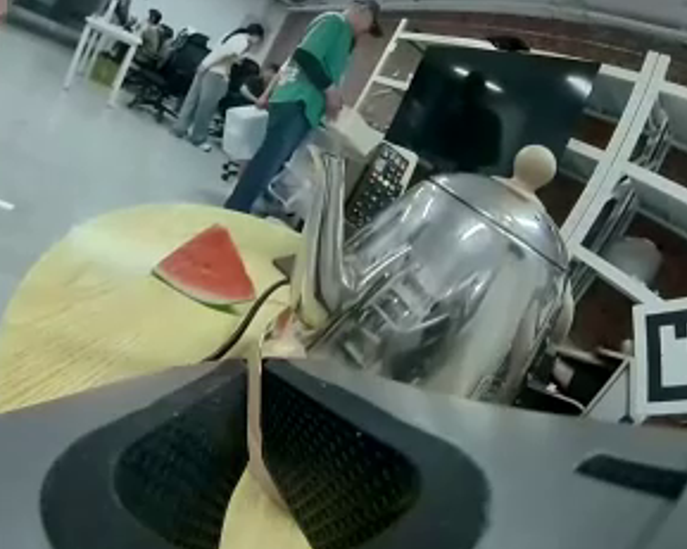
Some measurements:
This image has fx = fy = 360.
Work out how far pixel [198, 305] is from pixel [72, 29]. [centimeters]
552.7 cm
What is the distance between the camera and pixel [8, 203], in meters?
1.070 m
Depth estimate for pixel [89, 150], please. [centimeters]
185.4 cm
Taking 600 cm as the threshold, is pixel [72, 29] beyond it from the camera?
Nope
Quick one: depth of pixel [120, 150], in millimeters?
2154 mm
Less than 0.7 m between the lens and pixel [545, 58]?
Nope
